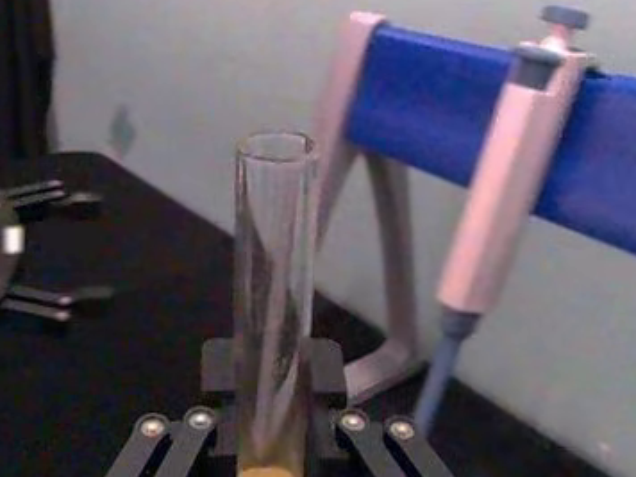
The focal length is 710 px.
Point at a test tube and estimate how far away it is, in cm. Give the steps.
Location: (281, 343)
Opposite edges: (235, 317), (310, 318)
Span in the image = sqrt((310 - 235)**2 + (318 - 317)**2) = 75 px
Physical span ~ 1.5 cm
Distance from the camera = focal length * physical span / span in the image = 710 * 1.5 / 75 = 14.2 cm
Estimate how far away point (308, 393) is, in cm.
14.2
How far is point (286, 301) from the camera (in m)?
0.13
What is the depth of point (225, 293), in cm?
61.9
